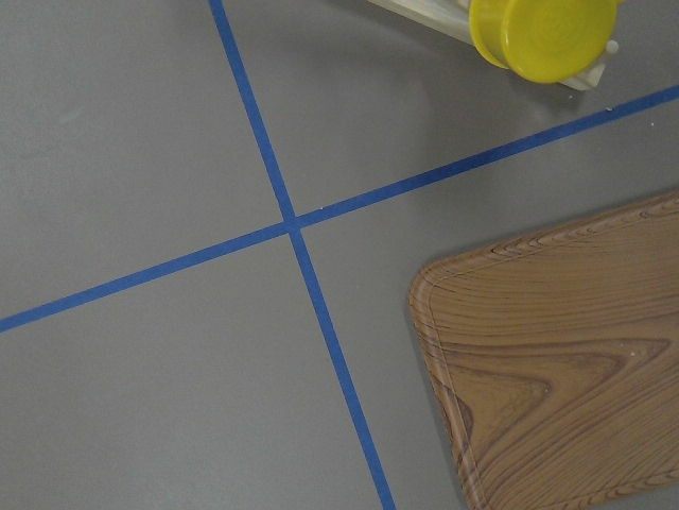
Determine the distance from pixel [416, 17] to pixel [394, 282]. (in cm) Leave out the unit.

21

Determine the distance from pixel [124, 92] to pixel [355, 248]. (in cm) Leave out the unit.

23

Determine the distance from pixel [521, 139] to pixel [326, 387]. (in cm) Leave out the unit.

25

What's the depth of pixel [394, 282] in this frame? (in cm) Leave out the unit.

40

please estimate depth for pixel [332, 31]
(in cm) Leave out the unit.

39

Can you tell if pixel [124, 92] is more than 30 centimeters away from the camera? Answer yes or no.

yes

